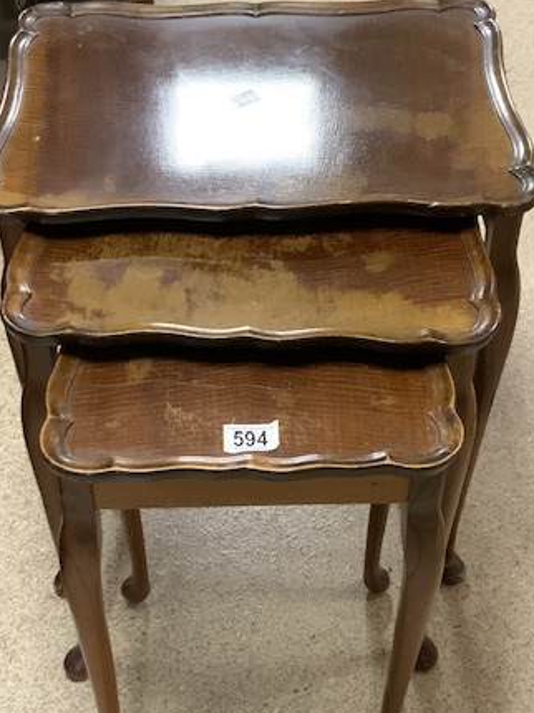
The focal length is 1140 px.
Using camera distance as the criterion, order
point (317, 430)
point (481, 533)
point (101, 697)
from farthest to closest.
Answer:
point (481, 533), point (101, 697), point (317, 430)

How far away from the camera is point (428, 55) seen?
129 centimetres

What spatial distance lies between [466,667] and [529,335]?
66 centimetres

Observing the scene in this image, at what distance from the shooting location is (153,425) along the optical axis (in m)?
0.99

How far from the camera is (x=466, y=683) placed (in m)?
1.41

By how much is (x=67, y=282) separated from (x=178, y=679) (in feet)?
1.93

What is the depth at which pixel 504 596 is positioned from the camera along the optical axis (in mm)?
1512

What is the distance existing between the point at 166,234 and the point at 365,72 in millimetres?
323

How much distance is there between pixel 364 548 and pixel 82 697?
430 mm

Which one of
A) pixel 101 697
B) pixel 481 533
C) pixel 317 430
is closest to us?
pixel 317 430

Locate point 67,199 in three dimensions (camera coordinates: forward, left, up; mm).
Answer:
(1108, 195, 153)

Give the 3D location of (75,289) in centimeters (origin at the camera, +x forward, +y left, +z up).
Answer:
(106, 18, 6)

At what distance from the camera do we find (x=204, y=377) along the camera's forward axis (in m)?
1.03

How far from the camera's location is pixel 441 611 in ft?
4.89

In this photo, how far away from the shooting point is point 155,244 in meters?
1.11

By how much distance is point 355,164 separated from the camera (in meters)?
1.15

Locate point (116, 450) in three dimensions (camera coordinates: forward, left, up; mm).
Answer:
(968, 128, -80)

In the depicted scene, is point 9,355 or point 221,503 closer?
point 221,503

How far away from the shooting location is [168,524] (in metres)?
1.60

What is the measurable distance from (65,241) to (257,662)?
0.62 m

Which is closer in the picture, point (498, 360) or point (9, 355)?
point (498, 360)

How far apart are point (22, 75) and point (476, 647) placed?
892mm

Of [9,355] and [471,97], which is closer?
[471,97]
